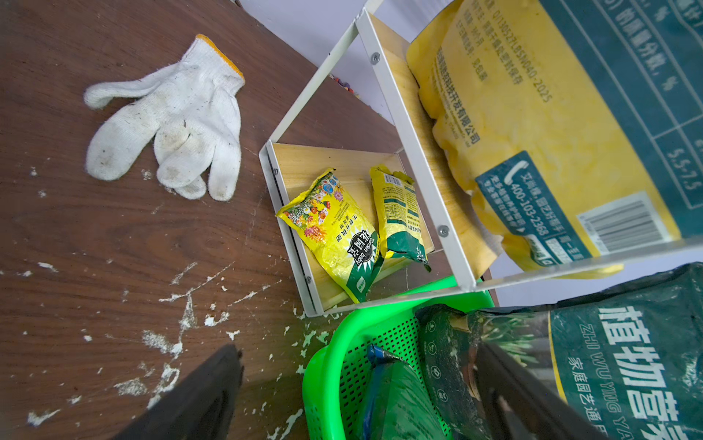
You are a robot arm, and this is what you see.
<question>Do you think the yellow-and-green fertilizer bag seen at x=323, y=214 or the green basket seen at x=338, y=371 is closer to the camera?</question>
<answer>The green basket is nearer.</answer>
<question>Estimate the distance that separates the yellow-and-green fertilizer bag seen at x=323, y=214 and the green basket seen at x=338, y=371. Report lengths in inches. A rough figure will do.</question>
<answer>It's about 6 inches.</answer>
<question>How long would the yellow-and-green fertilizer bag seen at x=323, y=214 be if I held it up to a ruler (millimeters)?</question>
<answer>Around 137 millimeters, longest side.</answer>
